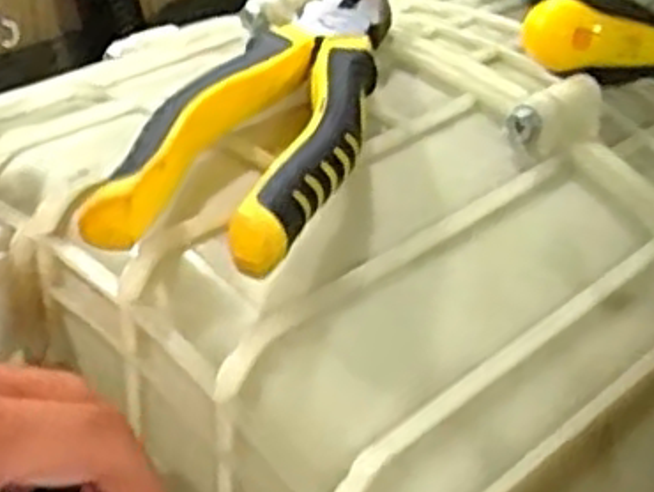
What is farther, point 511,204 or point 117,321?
point 511,204

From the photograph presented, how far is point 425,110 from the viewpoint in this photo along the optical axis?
14.37 inches

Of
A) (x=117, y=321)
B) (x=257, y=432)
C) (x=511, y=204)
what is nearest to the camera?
(x=257, y=432)

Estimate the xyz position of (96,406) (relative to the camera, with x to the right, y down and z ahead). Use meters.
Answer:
(-0.060, 0.042, 0.283)

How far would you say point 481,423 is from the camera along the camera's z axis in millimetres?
279

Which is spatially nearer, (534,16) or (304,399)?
(304,399)

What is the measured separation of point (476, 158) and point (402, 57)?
0.066 m

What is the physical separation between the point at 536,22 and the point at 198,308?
0.172 metres

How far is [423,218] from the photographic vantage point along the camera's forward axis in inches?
12.66

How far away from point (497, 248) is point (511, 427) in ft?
0.200

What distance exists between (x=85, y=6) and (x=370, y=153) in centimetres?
34.2

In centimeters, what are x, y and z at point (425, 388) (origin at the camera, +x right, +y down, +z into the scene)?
(2.6, 3.7, 28.1)

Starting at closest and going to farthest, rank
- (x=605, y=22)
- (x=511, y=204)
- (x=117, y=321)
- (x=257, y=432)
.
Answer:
1. (x=257, y=432)
2. (x=117, y=321)
3. (x=511, y=204)
4. (x=605, y=22)

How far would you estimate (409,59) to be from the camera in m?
0.394

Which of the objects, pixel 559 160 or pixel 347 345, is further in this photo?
pixel 559 160

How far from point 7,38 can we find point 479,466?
0.709ft

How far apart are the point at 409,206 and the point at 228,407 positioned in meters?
0.089

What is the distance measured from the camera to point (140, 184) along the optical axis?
27.9cm

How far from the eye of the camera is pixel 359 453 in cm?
26.3

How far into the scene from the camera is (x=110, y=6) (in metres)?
0.623

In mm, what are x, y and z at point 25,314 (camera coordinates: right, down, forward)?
(-93, 21, 335)

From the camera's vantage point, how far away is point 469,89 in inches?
14.77

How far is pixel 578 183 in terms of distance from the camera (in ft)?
1.149
